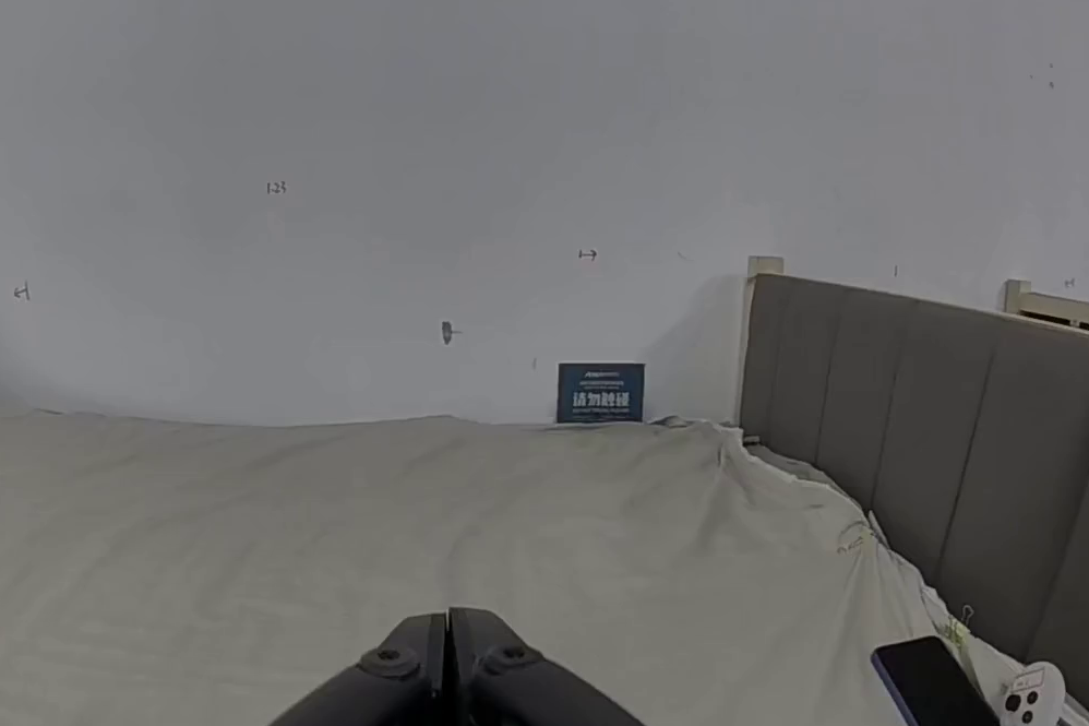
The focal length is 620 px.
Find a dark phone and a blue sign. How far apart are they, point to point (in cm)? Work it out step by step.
Dark phone: at (943, 711), depth ≈ 34.4 cm
Blue sign: at (594, 391), depth ≈ 121.7 cm
Gap in the image plane ≈ 24.3 cm
Depth gap = 121.7 - 34.4 = 87.3 cm
Total distance = √(gap in the image plane² + depth gap²) = √(24.3² + 87.3²) = 90.6 cm
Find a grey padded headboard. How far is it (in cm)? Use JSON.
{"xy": [1001, 443], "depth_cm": 43.7}
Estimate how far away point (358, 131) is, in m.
1.13
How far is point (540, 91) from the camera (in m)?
1.12
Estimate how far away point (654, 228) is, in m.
1.16
